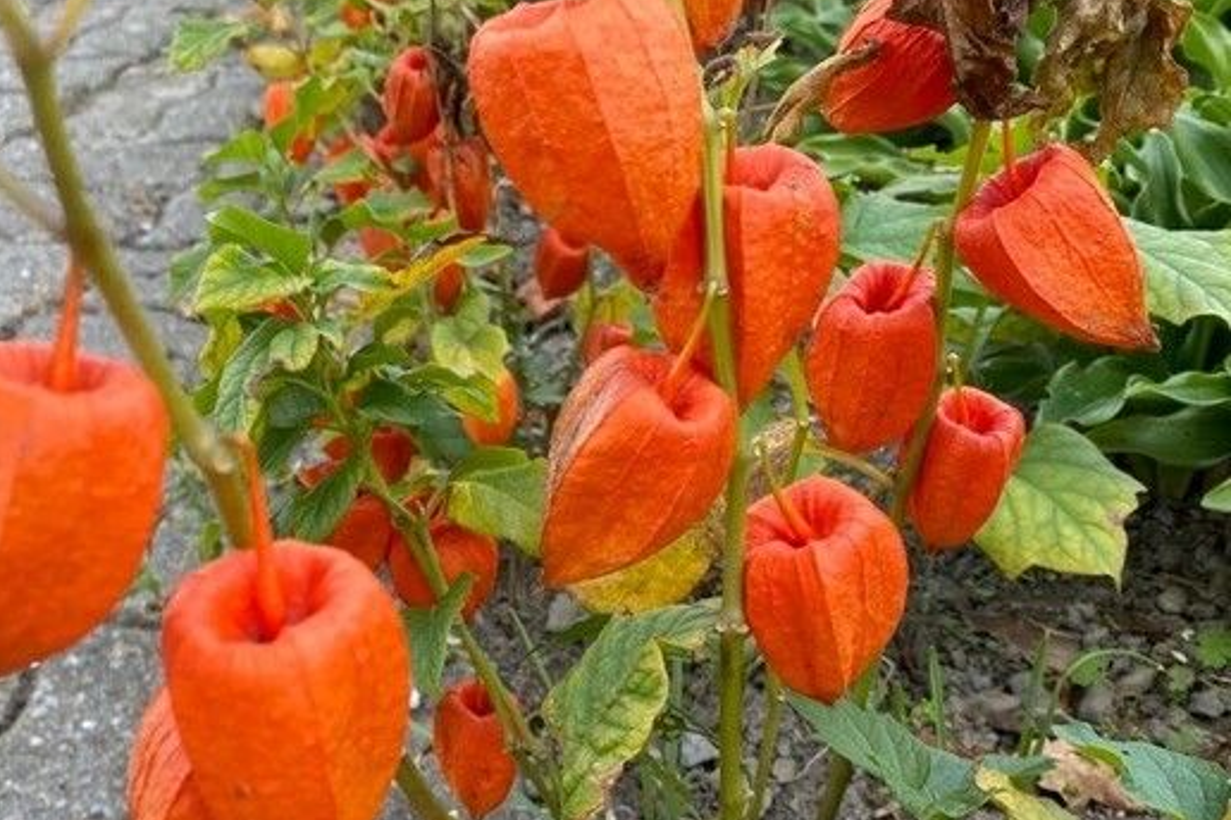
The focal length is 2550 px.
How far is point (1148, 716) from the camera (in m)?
0.867
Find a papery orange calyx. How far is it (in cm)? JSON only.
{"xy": [595, 117], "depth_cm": 45.8}
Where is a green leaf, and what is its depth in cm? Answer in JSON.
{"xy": [614, 702], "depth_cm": 56.4}
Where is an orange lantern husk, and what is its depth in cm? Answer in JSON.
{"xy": [22, 497], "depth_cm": 39.2}
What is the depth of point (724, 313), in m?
0.493
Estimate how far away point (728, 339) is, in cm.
49.9
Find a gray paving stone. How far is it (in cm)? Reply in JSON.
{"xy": [20, 818], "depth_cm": 90.3}
